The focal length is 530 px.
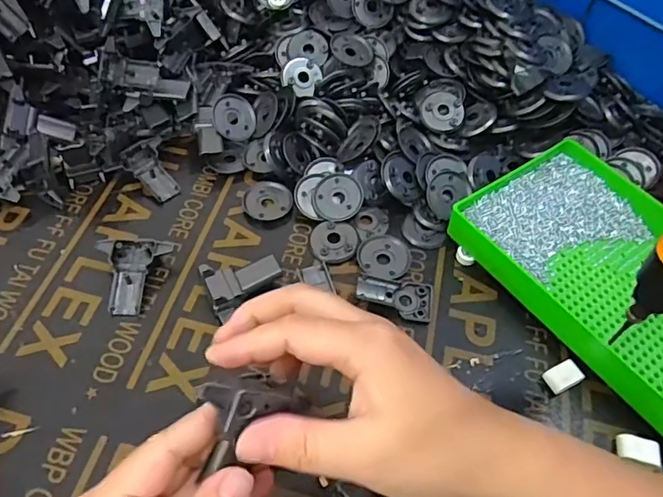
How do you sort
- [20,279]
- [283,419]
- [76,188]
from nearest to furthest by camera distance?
[283,419] < [20,279] < [76,188]

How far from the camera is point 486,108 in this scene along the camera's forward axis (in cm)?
49.5

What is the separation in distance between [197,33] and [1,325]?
323 mm

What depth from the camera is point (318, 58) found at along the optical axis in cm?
52.0

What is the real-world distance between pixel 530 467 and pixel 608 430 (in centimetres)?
15.2

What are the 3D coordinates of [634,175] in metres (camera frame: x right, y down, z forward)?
(0.278, -0.067, 0.493)

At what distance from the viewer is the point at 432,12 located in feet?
1.706

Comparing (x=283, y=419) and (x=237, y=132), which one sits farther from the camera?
(x=237, y=132)

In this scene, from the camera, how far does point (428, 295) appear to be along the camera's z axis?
41.8 centimetres

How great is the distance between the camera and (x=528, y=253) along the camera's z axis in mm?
425

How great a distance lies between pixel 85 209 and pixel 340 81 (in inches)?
10.12

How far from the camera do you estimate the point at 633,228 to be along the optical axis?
44.6 cm

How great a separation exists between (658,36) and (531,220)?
0.274 metres

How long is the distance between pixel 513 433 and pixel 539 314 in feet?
0.529

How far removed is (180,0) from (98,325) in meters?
0.320

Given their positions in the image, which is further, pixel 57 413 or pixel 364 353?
pixel 57 413

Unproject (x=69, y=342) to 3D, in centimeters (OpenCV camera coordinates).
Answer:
(-19.0, 6.8, 38.0)

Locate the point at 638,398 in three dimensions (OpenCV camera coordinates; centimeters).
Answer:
(20.3, 9.9, 35.6)

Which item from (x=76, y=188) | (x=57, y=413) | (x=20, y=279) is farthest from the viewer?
(x=76, y=188)

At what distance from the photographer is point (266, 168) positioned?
48.0cm

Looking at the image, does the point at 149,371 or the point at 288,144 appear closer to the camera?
the point at 149,371

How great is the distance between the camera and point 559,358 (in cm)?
39.7

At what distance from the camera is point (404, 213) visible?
0.467m
